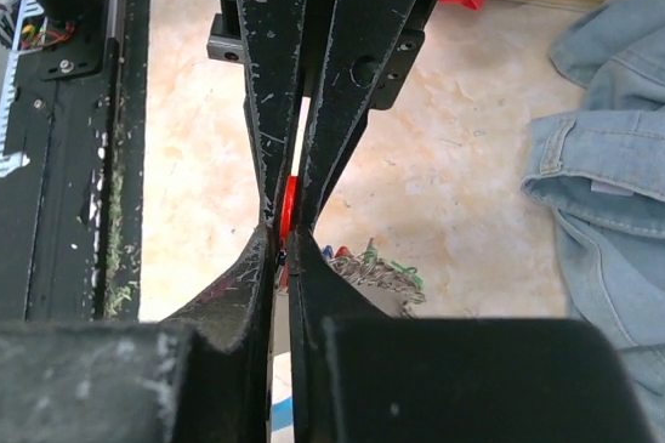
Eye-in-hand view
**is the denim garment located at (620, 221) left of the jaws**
no

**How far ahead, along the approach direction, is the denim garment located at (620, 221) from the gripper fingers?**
Estimated 0.106 meters.

